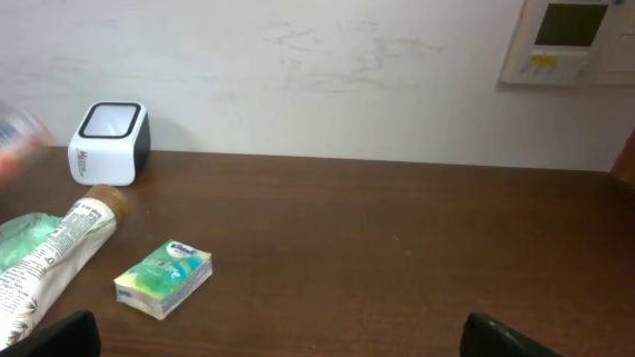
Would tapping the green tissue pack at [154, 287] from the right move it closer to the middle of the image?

no

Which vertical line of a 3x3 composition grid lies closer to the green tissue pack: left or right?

left

